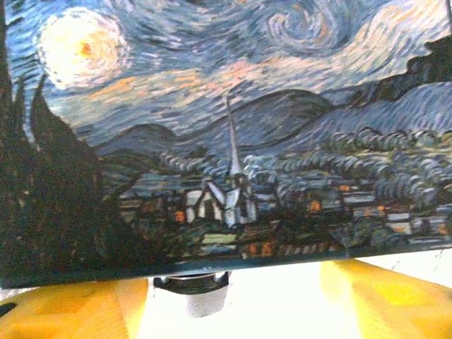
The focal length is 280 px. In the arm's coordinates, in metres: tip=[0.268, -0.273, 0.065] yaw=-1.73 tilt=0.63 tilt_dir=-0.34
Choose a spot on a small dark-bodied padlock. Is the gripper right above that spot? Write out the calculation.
Small dark-bodied padlock: pixel (191, 286)
Spot straight below the gripper: (233, 270)
Error right in the picture: about -0.015 m
Error up in the picture: about -0.003 m
Picture right, in the arm's axes = (cos(yaw), sin(yaw)) = (cos(-1.73), sin(-1.73)) = (-0.159, -0.987)
Picture up, in the arm's axes = (-sin(yaw), cos(yaw)) = (0.987, -0.159)
Move = error right * picture right + error up * picture up = -0.015 * (-0.159, -0.987) + (-0.003) * (0.987, -0.159) = (-0.001, 0.015) m
Goal = tip + move = (0.268, -0.273) + (-0.001, 0.015) = (0.267, -0.258) m
Length of the move = sqrt((-0.001)^2 + 0.015^2) = 0.015 m
Lined up (within 0.02 m)? 0.015 < 0.02, so yes
